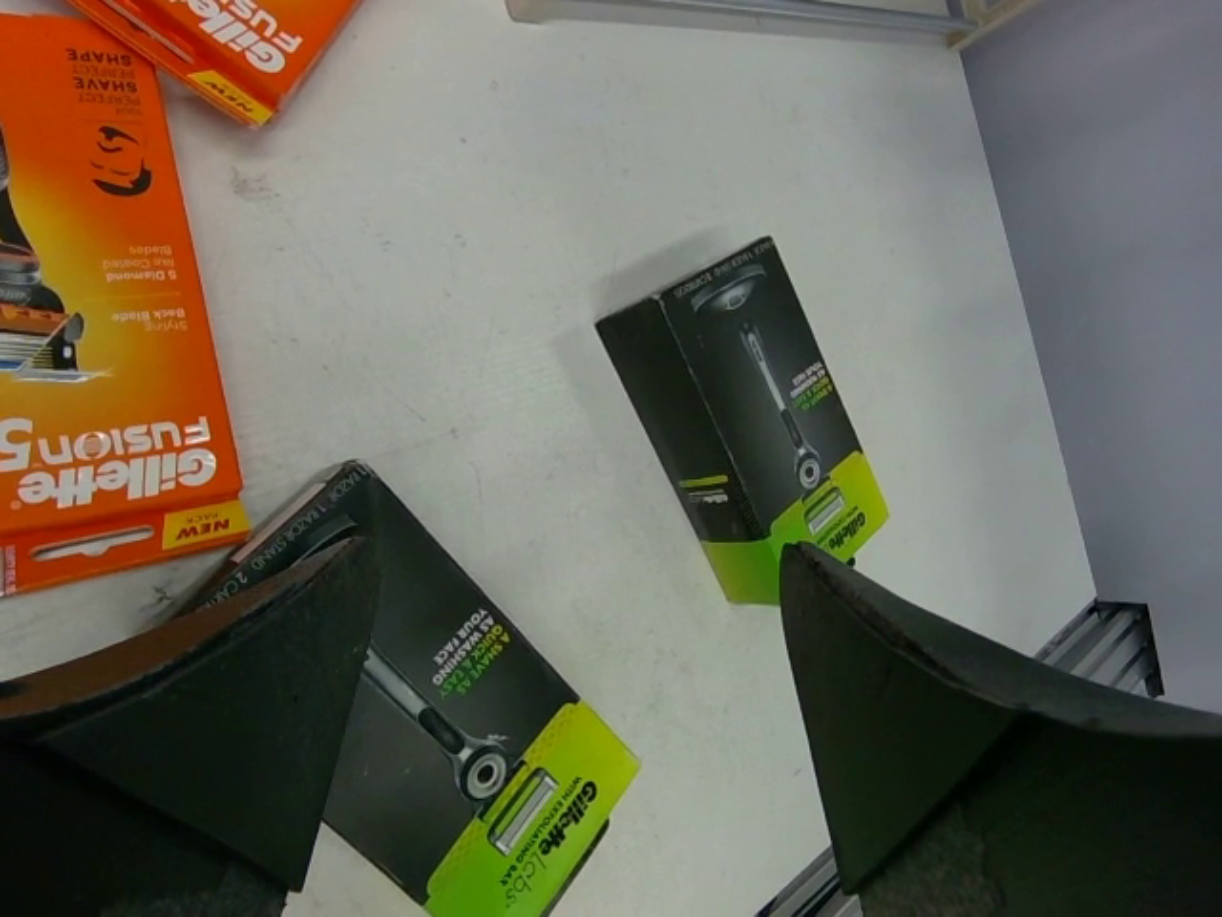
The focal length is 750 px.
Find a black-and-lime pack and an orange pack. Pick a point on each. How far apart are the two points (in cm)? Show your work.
Black-and-lime pack: pixel (718, 362), depth ≈ 38.1 cm
Orange pack: pixel (121, 476), depth ≈ 25.9 cm
Gap in the image plane ≈ 23.3 cm
Depth gap = 38.1 − 25.9 = 12.2 cm
Straight-line distance = √(gap in the image plane² + depth gap²) = √(23.3² + 12.2²) = 26.3 cm
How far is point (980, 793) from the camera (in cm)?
7.1
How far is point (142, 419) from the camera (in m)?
0.264
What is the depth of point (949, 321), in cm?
60.2
